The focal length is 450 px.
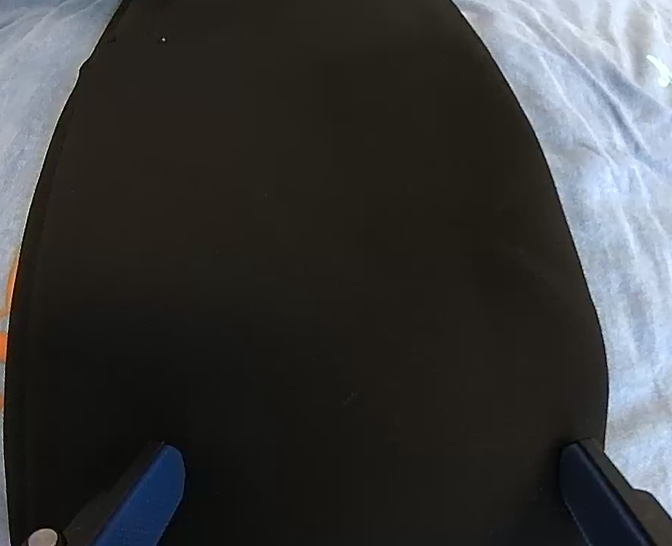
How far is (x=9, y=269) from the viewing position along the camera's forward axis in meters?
0.12

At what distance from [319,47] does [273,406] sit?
0.13 meters

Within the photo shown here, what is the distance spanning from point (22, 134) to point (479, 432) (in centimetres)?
20.3

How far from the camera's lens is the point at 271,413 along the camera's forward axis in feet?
0.35

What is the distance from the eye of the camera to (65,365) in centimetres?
11.1

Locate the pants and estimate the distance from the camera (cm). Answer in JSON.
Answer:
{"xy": [305, 278], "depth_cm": 12.1}

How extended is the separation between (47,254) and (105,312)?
0.03m

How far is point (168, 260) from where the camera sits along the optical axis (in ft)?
0.40

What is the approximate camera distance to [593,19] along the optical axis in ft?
0.70

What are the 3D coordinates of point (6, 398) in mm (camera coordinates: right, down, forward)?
(-105, 35, 106)

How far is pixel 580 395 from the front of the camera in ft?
0.36

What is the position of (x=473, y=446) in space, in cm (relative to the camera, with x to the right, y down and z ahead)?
(3.5, 4.5, 10.5)

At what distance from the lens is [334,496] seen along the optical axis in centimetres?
10.1

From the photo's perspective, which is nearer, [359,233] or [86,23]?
[359,233]

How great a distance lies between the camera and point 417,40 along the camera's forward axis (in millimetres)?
161

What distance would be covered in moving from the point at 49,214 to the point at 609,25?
0.32m

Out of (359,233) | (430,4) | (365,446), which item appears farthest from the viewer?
(430,4)

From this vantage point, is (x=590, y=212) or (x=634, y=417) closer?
(x=634, y=417)
